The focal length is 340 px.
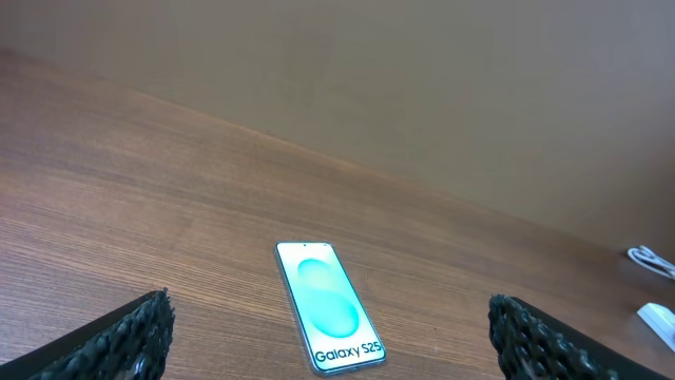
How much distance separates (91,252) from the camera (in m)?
0.281

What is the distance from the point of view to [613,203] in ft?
2.319

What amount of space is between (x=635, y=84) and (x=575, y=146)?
0.423 ft

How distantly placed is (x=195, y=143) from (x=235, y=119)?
0.113 m

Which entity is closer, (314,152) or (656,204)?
(314,152)

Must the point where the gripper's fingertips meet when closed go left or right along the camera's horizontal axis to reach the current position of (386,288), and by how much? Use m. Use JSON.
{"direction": "right", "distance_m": 0.055}

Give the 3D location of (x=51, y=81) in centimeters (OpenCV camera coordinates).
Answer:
(-40.9, -15.5, 48.3)

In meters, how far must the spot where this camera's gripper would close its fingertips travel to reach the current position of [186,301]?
0.227

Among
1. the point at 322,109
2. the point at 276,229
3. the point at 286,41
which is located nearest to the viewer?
the point at 276,229

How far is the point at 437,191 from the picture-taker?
2.214 feet

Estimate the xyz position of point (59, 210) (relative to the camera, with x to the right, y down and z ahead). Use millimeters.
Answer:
(-250, 18, 305)

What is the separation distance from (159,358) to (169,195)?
0.320m

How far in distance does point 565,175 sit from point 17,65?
0.935 m

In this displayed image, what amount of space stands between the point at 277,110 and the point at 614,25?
1.800 ft

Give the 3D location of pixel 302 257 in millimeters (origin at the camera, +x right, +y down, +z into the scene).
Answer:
(-38, 70, 362)

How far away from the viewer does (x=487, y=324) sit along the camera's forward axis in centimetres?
39.3

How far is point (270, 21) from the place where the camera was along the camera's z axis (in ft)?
1.676

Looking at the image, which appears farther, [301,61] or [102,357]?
[301,61]

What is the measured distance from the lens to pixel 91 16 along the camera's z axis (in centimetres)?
50.1

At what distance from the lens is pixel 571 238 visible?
73.3 cm

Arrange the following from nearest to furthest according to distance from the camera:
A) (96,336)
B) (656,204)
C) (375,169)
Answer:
(96,336)
(375,169)
(656,204)

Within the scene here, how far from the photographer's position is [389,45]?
0.534 metres

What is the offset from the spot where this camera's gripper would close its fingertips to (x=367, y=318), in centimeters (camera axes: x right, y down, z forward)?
(2.9, 8.7, 22.9)

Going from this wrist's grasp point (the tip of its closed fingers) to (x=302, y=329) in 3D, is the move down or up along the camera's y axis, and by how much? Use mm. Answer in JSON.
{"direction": "down", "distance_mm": 85}

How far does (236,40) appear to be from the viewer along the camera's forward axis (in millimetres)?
523

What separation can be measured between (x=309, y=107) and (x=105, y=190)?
13.05 inches
